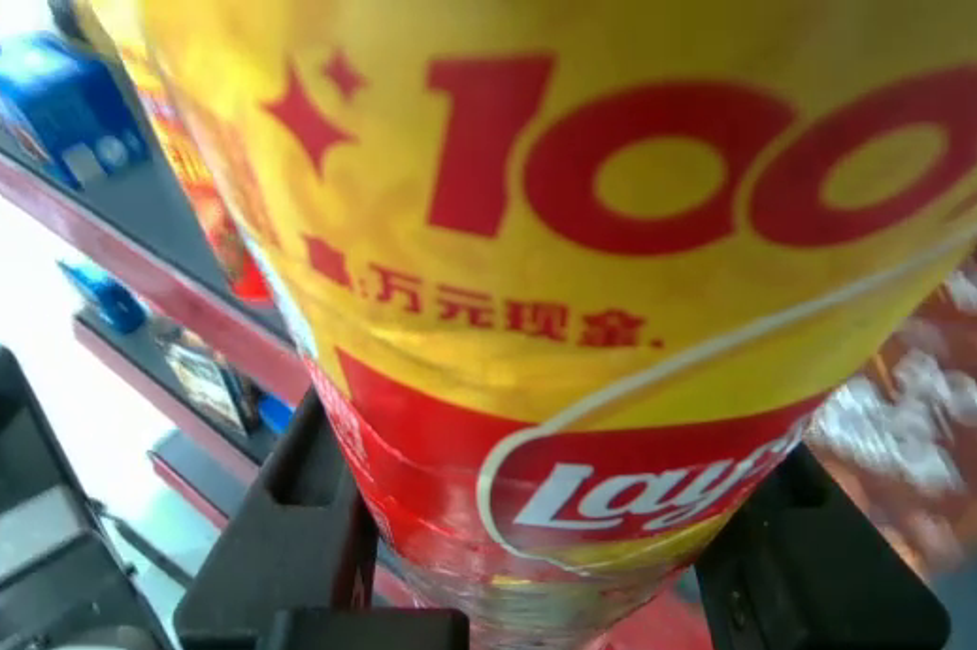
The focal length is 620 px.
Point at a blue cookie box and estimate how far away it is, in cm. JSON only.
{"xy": [46, 85], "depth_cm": 52.5}
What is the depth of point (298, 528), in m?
0.08
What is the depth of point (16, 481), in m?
0.47
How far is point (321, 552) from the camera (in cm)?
7.8
